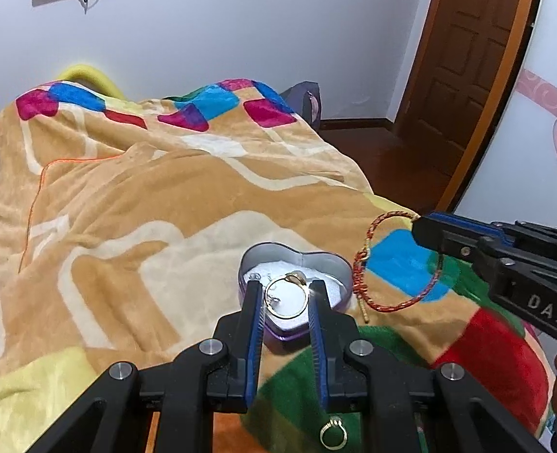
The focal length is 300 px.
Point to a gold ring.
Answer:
[287, 297]

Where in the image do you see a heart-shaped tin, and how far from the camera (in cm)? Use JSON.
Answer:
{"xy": [326, 263], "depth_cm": 27.1}

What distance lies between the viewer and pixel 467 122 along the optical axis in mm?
1507

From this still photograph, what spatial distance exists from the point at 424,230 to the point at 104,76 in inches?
55.76

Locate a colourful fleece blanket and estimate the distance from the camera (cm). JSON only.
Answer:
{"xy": [132, 203], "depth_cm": 30.1}

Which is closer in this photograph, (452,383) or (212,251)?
(452,383)

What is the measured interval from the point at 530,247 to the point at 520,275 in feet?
0.26

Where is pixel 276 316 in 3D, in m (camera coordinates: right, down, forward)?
(-0.002, 0.067, 0.218)

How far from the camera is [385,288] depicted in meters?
0.28

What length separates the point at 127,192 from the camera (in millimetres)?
309

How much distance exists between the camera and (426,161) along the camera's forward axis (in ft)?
6.14

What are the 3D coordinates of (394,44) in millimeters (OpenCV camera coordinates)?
(793, -1243, 1667)

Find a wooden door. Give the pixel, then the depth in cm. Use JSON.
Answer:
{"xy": [477, 13], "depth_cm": 115.3}

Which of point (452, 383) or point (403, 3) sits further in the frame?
point (403, 3)

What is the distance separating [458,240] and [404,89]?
2.19 metres

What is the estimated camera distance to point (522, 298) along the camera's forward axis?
3.29 inches

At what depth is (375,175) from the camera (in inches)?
63.92

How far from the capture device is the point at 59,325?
193mm

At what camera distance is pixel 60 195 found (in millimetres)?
361

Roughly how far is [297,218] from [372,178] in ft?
4.46

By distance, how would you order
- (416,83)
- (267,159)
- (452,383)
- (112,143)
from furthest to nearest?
1. (416,83)
2. (267,159)
3. (112,143)
4. (452,383)

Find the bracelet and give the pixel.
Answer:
[377, 242]
